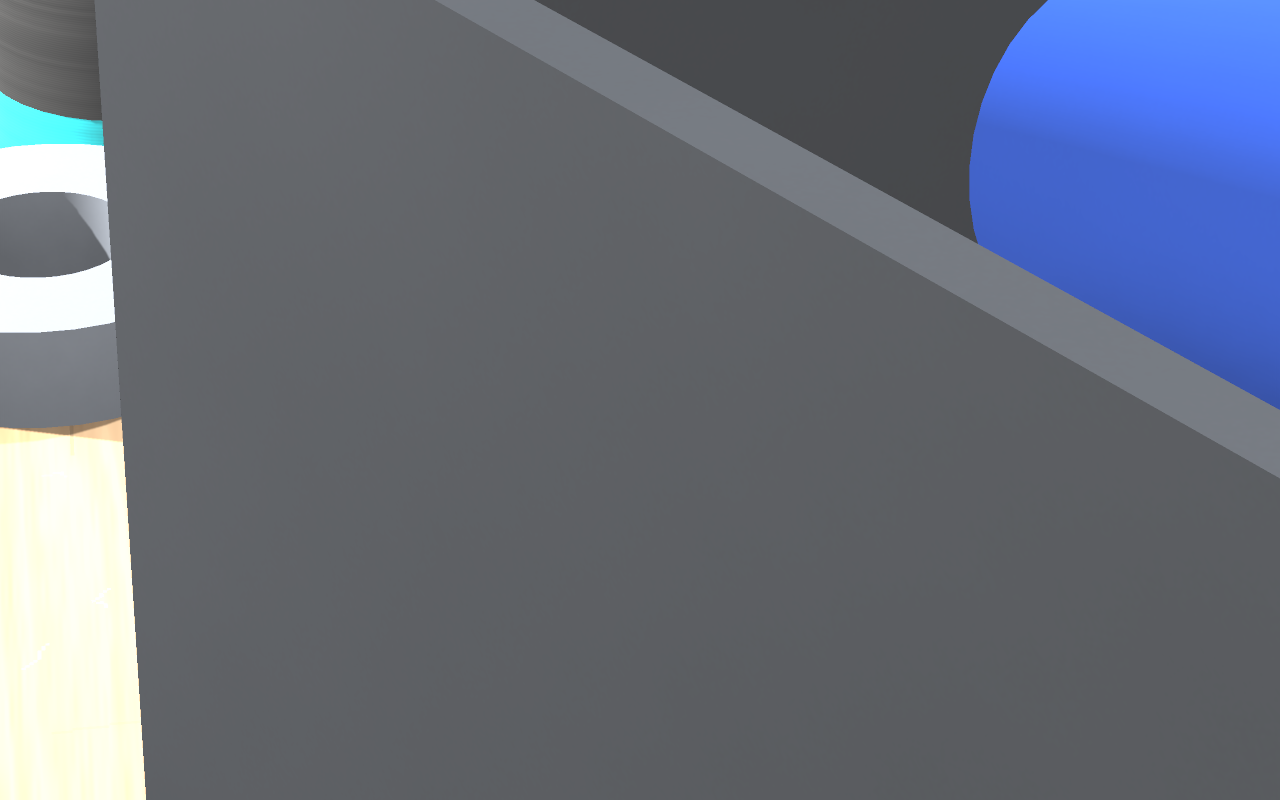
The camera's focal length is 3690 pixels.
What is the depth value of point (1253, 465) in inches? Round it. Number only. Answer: 12
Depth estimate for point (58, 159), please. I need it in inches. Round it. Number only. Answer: 27
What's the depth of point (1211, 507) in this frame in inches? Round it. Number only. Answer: 13
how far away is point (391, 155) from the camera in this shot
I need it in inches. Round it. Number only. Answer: 16
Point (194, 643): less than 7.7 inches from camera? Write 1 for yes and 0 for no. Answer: 0
